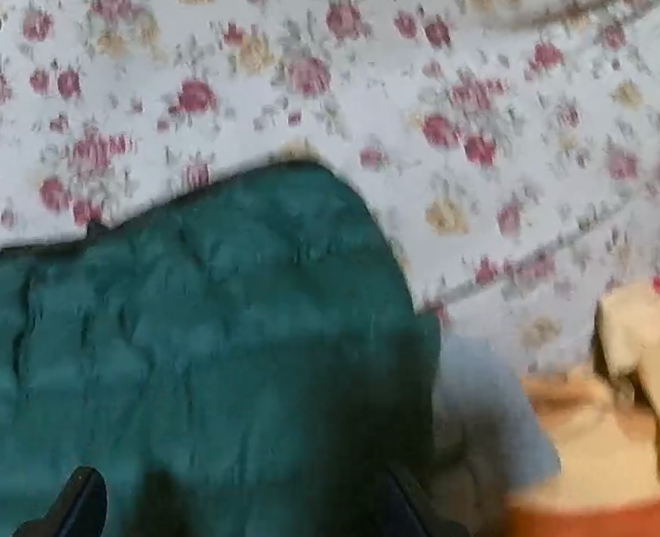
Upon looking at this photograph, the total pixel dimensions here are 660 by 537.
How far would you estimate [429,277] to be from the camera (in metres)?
0.28

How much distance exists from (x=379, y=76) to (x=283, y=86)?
65 millimetres

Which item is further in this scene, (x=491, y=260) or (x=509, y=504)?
(x=491, y=260)

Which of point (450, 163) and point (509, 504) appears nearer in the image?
point (509, 504)

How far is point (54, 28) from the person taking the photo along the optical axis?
0.26m

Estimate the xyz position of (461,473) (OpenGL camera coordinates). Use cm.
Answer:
(6.5, -9.0, -19.6)

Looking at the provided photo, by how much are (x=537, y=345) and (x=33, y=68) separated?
0.40 m

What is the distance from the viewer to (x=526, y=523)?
212 mm

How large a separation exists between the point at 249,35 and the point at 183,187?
4.56 inches

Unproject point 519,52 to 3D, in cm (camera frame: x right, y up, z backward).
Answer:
(14.6, 16.4, -30.3)

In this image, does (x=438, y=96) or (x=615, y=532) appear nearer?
(x=615, y=532)

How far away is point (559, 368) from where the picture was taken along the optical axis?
30.0cm

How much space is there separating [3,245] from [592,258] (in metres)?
0.41

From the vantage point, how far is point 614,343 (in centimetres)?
26.1

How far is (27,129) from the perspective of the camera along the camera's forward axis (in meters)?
0.28

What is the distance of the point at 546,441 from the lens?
204mm

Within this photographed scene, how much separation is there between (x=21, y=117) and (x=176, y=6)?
13.6 cm

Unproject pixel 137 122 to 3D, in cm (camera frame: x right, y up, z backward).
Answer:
(-12.2, 10.2, -28.2)

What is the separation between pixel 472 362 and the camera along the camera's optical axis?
243 mm

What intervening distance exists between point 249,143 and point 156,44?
0.320ft

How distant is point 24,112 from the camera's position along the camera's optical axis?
0.27 metres
